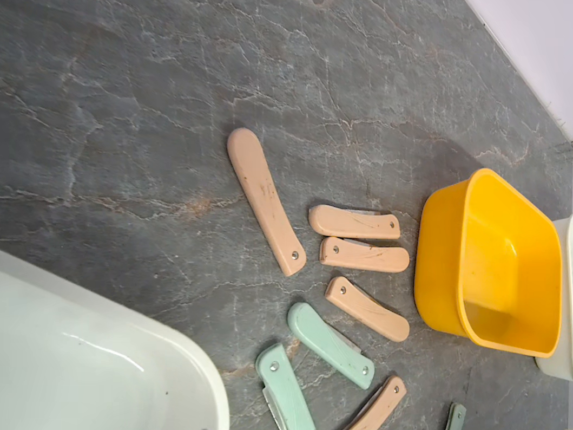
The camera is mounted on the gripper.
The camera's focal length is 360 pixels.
[request] the spot at (x=426, y=249) further from lens than the spot at (x=184, y=62)
[reply] Yes
[request] As seen in the photo, which lies farther from the camera: the spot at (x=415, y=20) or the spot at (x=157, y=208)?
[reply] The spot at (x=415, y=20)
[request] How far back from the lens is the spot at (x=263, y=424)? (Unit: cm)
[reply] Approx. 25.3 cm
[request] Of the two, the spot at (x=348, y=362) and the spot at (x=544, y=27), which is closest to the camera?
[reply] The spot at (x=348, y=362)
